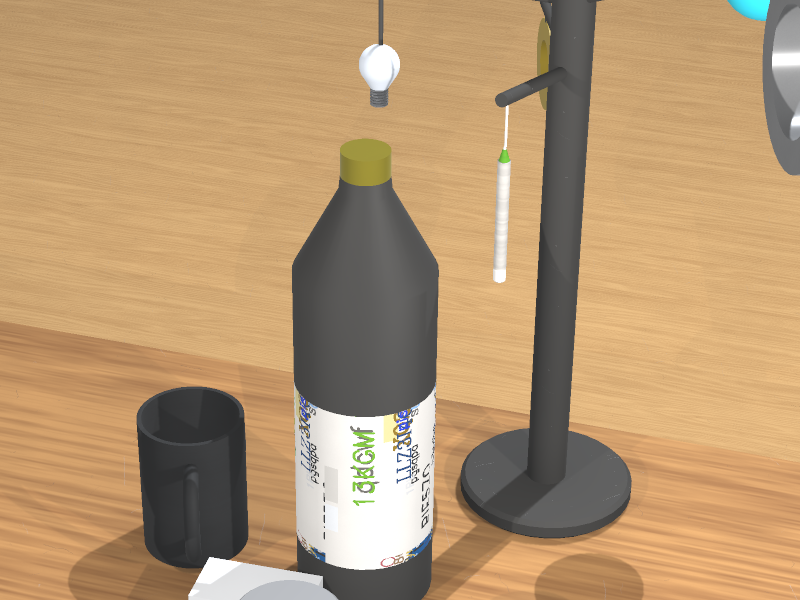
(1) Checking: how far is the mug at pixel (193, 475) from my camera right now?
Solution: 1.25 meters.
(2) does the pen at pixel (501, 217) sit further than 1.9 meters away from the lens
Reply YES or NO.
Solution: NO.
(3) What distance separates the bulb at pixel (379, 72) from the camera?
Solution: 1.24 meters.
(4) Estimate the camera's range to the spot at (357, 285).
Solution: 1.14 meters.
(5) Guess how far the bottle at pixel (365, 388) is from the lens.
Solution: 1.17 meters.
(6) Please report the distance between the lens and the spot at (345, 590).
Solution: 1.25 meters.
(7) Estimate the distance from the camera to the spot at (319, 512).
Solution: 1.23 meters.
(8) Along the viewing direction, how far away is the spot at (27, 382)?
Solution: 1.50 meters.
